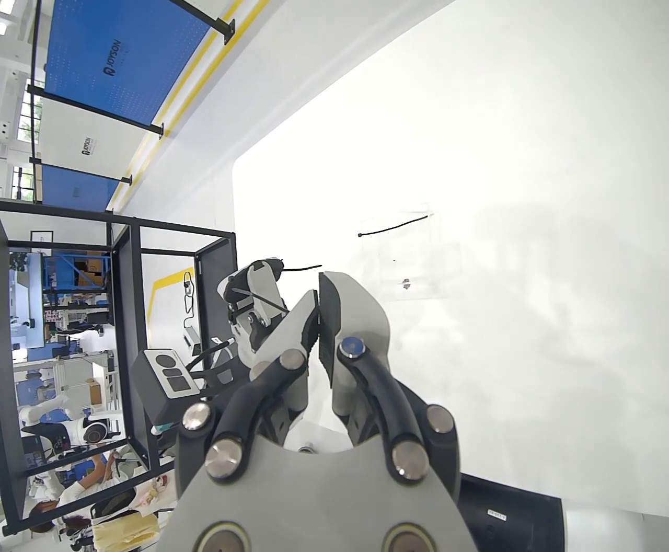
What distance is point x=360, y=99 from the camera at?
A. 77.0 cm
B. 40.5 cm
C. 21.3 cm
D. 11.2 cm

B

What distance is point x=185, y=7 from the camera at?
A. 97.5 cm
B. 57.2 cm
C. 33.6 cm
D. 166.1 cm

D

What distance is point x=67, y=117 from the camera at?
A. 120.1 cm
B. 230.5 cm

B

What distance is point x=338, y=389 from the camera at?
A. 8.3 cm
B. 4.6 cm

A

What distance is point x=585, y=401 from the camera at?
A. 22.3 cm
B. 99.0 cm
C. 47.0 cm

A

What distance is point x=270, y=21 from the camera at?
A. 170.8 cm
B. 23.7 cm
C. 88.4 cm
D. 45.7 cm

A

